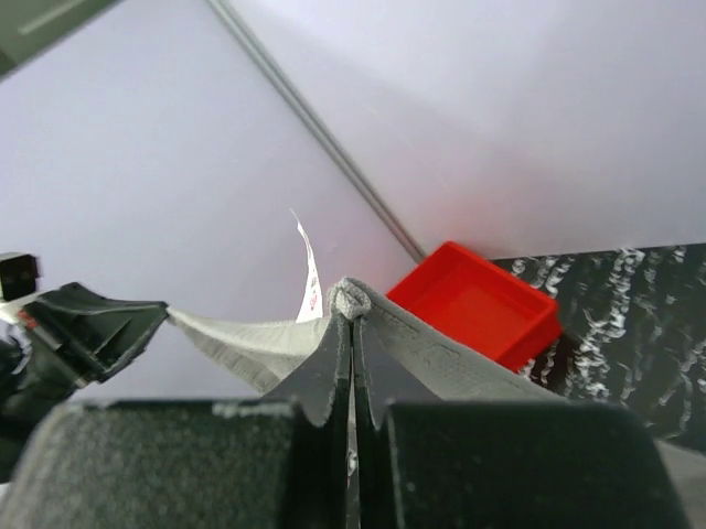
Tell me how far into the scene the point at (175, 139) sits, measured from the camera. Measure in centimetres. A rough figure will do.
about 88 cm
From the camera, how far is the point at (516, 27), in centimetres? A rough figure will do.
about 64 cm
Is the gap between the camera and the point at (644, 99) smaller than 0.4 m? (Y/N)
N
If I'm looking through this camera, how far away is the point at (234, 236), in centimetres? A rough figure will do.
about 94 cm
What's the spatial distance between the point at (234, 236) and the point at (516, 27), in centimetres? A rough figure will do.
about 66 cm
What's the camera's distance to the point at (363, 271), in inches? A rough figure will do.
about 45 in
